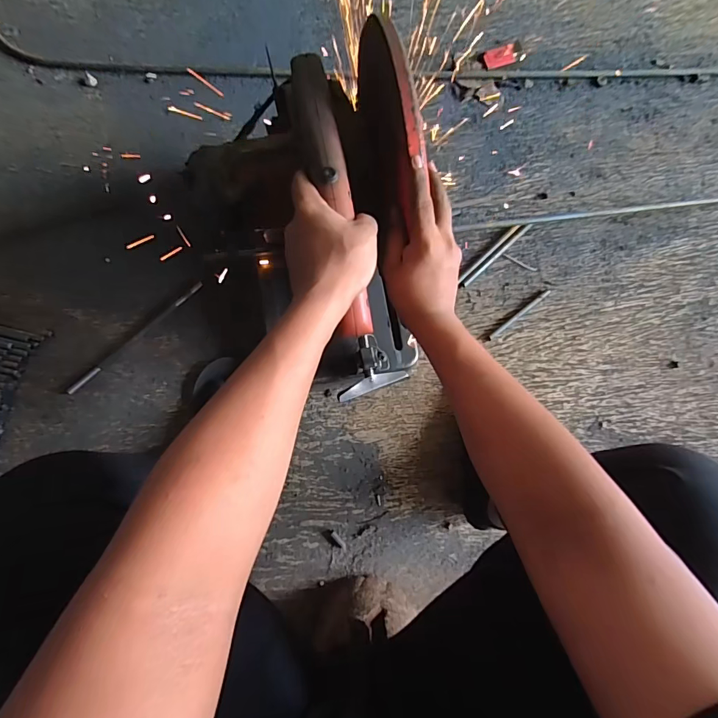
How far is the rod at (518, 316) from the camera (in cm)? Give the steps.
Edges: (488, 339), (550, 289)
Physical size ≈ 15.1 cm
Size in pixels = √((550 - 488)² + (339 - 289)²) = 80 px
Focal length ≈ 410 px
Distance = focal length · physical size / size in pixels = 410 · 15.1 / 80 = 77.4 cm
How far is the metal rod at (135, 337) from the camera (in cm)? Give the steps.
Edges: (66, 393), (201, 281)
Physical size ≈ 32.0 cm
Size in pixels = √((201 - 66)² + (393 - 281)²) = 175 px
Distance = focal length · physical size / size in pixels = 410 · 32.0 / 175 = 75.0 cm
